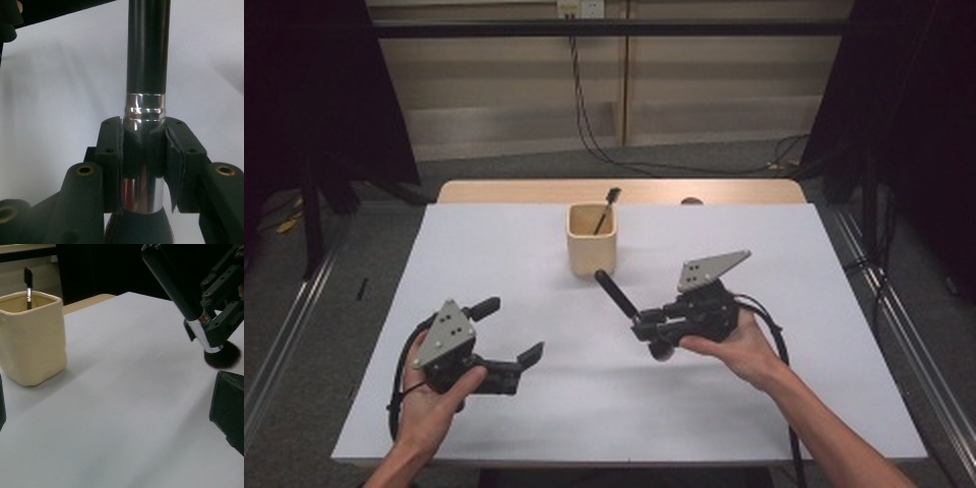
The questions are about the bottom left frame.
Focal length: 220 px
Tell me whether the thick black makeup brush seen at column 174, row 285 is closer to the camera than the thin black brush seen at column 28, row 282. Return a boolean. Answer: True
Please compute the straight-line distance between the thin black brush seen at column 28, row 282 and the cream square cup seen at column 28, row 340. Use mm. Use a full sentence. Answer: A string stretched from the thin black brush seen at column 28, row 282 to the cream square cup seen at column 28, row 340 would measure 105 millimeters.
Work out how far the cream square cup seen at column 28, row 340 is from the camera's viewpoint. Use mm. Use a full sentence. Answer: In this image, the depth of the cream square cup seen at column 28, row 340 is roughly 247 millimeters.
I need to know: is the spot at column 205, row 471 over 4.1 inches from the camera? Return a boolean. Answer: True
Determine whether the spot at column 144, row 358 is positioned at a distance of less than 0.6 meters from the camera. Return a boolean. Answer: True
